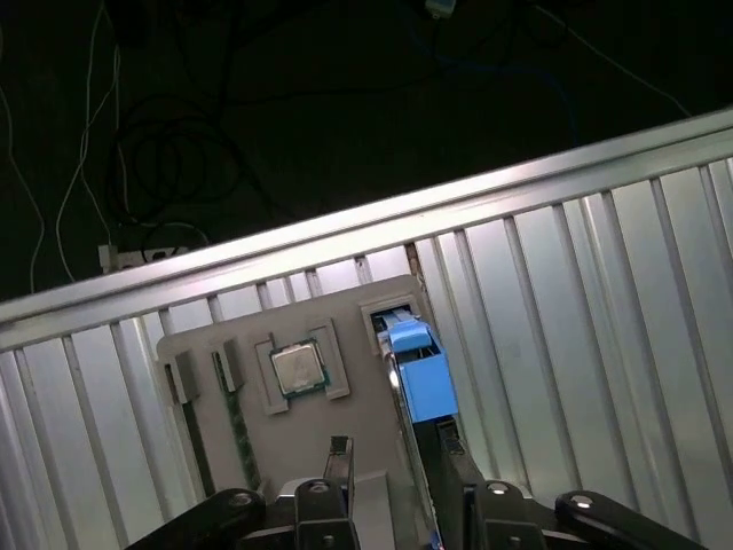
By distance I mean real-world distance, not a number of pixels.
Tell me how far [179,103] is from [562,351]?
1180 mm

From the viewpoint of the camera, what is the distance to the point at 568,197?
13.93 inches

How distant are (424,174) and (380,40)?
36.9 centimetres

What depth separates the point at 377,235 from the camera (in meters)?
0.354

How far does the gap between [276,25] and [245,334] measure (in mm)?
1104

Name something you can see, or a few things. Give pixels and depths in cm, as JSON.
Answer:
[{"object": "grey fixture plate", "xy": [229, 335], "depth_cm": 34.5}, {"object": "disk", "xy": [419, 383], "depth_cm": 19.5}]

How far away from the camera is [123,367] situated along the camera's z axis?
0.355 metres

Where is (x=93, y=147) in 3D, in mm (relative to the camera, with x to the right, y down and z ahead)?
(-729, -358, 1197)

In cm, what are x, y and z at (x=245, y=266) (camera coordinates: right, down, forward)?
(-9.5, -1.2, 35.5)

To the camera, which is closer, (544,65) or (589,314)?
(589,314)

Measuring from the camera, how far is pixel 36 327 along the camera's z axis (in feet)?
1.161

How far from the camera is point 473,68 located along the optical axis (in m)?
1.183

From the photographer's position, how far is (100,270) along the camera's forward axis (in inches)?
47.09

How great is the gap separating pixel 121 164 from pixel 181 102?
0.229 m

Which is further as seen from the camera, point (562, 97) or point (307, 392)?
point (562, 97)

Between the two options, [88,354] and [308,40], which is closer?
[88,354]

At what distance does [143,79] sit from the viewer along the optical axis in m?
1.189

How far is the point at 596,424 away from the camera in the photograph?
0.355m
